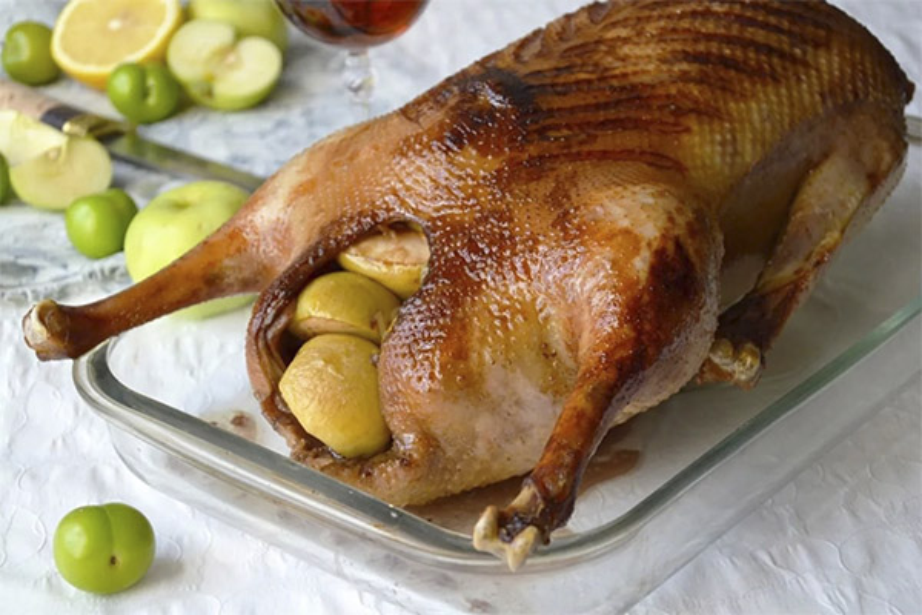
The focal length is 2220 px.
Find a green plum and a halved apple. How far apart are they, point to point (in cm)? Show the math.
Green plum: at (103, 548), depth ≈ 93.1 cm
Halved apple: at (337, 394), depth ≈ 91.6 cm
Offset across the image ≈ 11.8 cm
Depth offset = 93.1 - 91.6 = 1.5 cm
Total distance = sqrt(offset across the image^2 + depth offset^2) = sqrt(11.8^2 + 1.5^2) = 11.9 cm
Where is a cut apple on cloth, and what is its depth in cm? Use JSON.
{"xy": [223, 65], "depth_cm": 136.5}
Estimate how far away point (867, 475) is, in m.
0.996
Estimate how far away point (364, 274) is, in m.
0.952
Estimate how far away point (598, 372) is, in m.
0.858
